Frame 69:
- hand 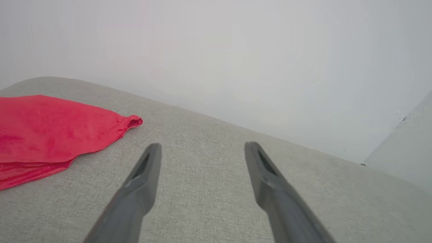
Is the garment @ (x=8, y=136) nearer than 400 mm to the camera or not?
Yes
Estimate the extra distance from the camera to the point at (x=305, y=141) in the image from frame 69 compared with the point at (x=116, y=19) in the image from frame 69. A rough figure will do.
225 mm
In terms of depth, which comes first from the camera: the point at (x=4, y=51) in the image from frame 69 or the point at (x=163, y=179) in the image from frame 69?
The point at (x=163, y=179) in the image from frame 69
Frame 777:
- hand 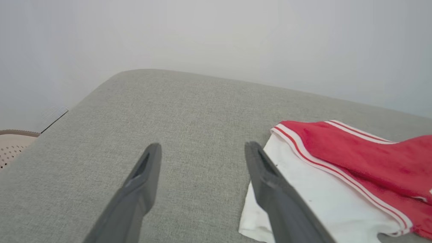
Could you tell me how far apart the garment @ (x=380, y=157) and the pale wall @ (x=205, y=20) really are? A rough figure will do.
466 mm
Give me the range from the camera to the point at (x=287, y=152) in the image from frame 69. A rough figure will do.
423 mm
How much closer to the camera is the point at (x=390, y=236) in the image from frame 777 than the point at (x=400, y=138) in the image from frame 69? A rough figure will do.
531 mm
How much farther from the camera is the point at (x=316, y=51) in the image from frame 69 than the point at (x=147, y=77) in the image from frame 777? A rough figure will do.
139 mm
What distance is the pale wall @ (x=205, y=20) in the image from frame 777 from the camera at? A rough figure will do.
531 mm
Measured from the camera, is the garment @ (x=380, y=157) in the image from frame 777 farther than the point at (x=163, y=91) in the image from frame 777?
No
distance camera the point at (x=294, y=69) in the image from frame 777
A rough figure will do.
577 mm
